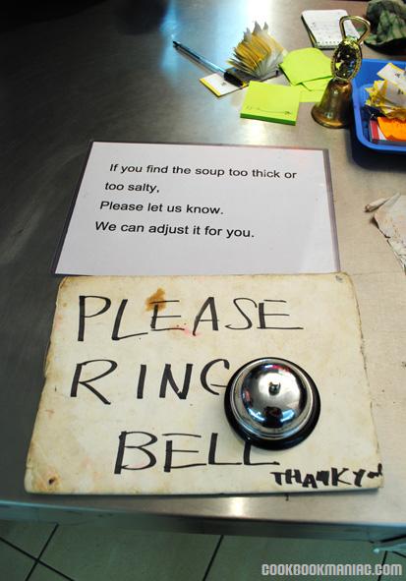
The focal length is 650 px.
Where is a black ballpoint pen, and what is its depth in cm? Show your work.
Position in the image: (209, 65)
Edges: (173, 42), (244, 85)
Size in pixels = sqrt((244 - 173)^2 + (85 - 42)^2) = 83 px
Real size: about 11.5 cm
Distance = focal length * real size / size in pixels = 650 * 11.5 / 83 = 90.1 cm
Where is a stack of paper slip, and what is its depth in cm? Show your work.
Position in the image: (258, 53)
Edges: (251, 77), (266, 24)
Size in pixels = sqrt((266 - 251)^2 + (77 - 24)^2) = 55 px
Real size: about 7.6 cm
Distance = focal length * real size / size in pixels = 650 * 7.6 / 55 = 89.8 cm
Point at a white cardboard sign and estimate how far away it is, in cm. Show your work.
Position in the image: (182, 377)
Edges: (43, 397), (365, 374)
Size in pixels = sqrt((365 - 43)^2 + (397 - 374)^2) = 323 px
Real size: about 32.0 cm
Distance = focal length * real size / size in pixels = 650 * 32.0 / 323 = 64.4 cm
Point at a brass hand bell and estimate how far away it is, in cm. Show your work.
Position in the image: (341, 79)
Edges: (328, 126), (358, 16)
Size in pixels = sqrt((358 - 328)^2 + (126 - 16)^2) = 114 px
Real size: about 14.4 cm
Distance = focal length * real size / size in pixels = 650 * 14.4 / 114 = 82.1 cm
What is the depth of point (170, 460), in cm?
61.7
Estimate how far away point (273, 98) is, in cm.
87.8
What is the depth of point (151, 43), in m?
0.971
